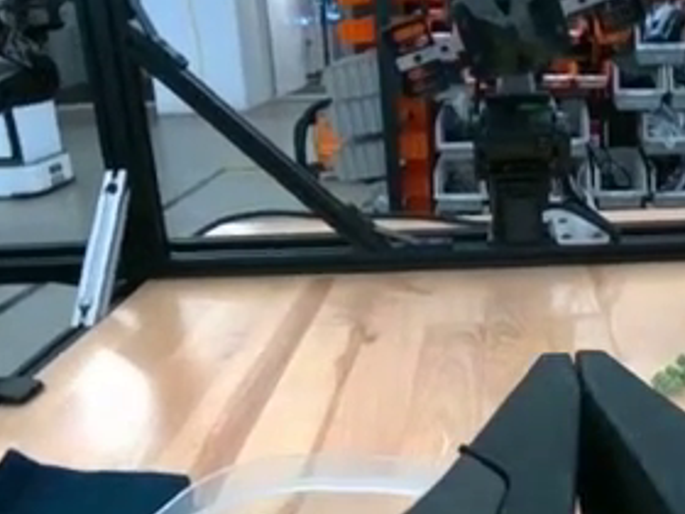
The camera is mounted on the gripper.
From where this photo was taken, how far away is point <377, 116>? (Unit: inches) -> Maybe 97.9 in.
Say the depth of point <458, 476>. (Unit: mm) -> Around 69 mm.
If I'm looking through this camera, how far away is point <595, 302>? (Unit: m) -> Close to 0.607 m.
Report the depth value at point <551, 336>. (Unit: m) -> I'd estimate 0.551 m.
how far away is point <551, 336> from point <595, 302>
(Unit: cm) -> Estimated: 7.9 cm.
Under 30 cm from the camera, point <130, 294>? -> nope
